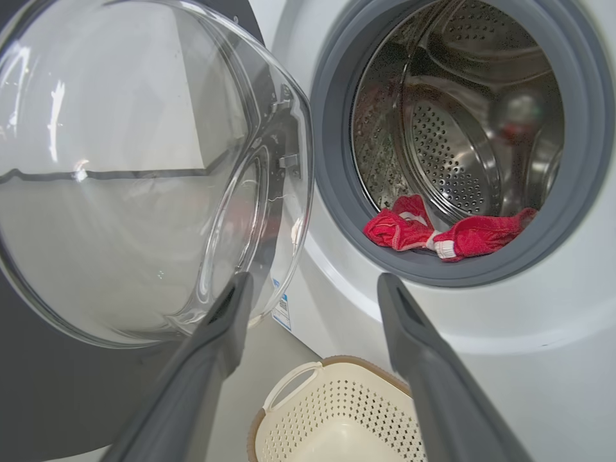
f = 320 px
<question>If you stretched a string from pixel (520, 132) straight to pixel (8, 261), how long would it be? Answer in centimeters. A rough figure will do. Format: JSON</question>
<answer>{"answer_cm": 73}</answer>
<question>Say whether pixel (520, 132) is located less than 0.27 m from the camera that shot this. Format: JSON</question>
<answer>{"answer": false}</answer>
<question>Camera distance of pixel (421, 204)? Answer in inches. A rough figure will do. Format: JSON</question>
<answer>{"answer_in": 26}</answer>
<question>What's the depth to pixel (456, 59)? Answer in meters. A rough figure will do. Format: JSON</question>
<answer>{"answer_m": 0.63}</answer>
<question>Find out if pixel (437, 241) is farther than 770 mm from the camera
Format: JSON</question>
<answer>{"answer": false}</answer>
